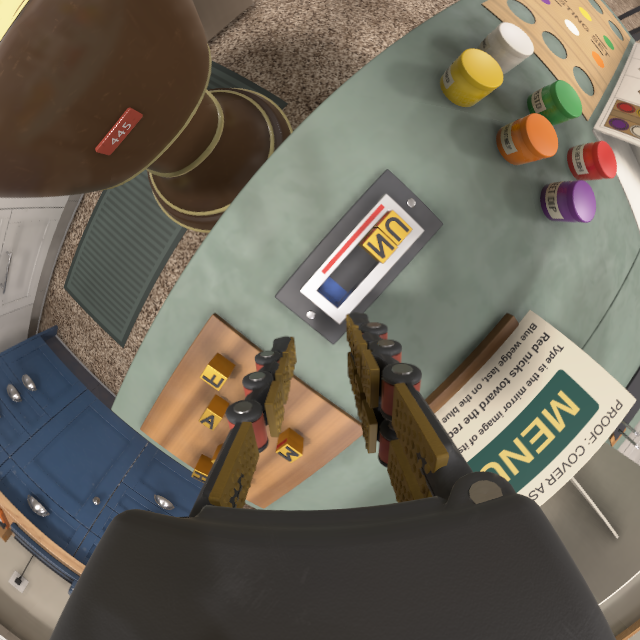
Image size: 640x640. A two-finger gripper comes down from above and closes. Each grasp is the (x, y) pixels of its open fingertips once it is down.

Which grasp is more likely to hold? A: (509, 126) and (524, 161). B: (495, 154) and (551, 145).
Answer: B

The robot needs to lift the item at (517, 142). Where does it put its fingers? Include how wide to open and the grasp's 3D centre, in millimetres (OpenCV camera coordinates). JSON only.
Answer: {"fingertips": [[507, 112], [536, 171]], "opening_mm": 64, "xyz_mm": [194, -171, 188]}

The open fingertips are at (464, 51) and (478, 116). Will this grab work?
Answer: Yes

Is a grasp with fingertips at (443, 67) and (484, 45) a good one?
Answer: No

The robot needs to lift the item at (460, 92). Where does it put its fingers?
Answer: [[441, 58], [492, 105]]

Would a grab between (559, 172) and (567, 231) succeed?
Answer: Yes

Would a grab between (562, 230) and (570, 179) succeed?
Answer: Yes

